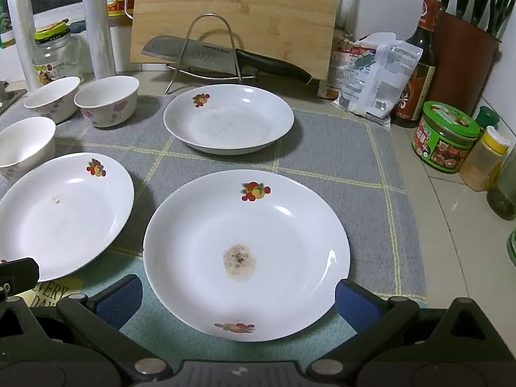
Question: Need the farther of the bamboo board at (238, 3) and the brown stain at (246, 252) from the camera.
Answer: the bamboo board

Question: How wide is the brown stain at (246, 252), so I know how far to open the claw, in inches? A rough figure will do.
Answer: about 1 inch

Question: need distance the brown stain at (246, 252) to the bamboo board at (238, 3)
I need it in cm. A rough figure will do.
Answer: about 40 centimetres

